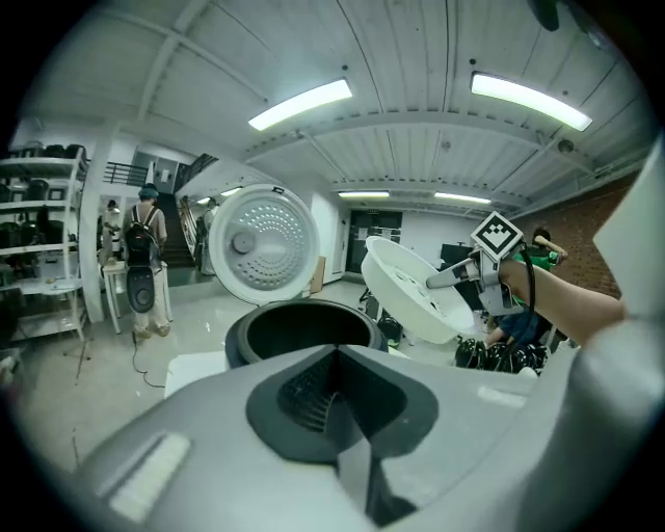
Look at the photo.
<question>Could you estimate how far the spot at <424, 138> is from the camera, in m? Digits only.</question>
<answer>1.750</answer>
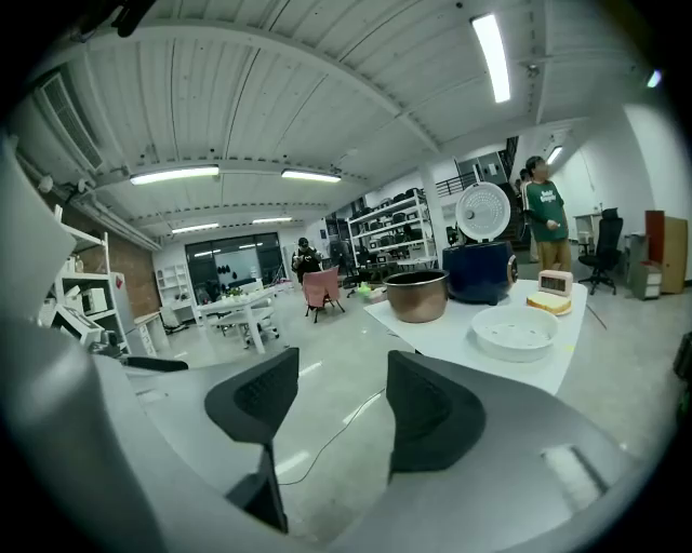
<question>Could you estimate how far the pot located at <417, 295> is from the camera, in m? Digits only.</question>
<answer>0.448</answer>
